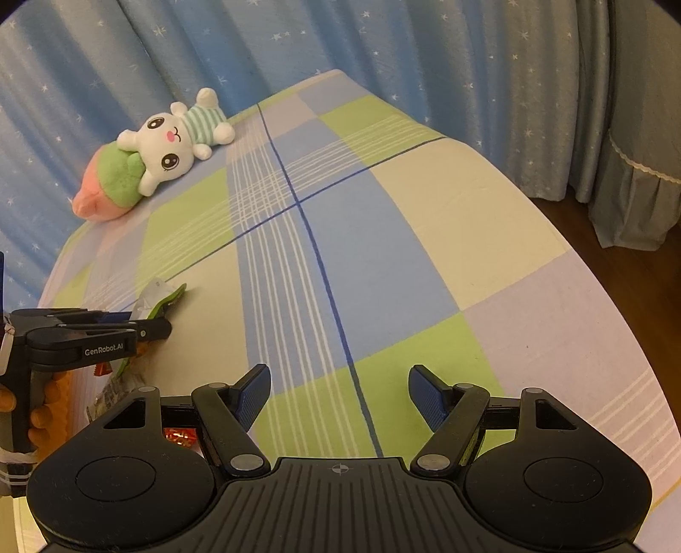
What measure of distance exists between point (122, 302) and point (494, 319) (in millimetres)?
397

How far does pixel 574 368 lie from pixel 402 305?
0.119 m

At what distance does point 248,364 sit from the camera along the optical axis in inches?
8.81

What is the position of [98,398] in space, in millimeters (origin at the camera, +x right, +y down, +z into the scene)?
(-234, 101, 232)

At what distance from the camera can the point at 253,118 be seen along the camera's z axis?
1.634 feet

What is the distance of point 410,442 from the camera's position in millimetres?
159

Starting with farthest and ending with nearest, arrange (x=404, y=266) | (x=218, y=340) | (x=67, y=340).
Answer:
(x=218, y=340) > (x=404, y=266) > (x=67, y=340)

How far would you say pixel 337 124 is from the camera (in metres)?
0.370

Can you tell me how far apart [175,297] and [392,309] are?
0.681ft

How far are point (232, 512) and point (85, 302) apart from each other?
1.645 feet

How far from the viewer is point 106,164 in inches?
15.50

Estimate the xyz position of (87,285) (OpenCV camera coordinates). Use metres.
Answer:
(-0.412, -0.015, 0.402)

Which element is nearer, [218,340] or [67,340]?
[67,340]

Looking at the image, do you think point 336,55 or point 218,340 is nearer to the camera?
point 218,340

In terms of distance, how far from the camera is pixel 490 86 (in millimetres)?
721

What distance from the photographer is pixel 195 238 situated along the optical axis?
33.8cm

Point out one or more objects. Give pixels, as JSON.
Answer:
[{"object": "clear packet", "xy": [113, 391]}]

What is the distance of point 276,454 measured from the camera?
179 millimetres
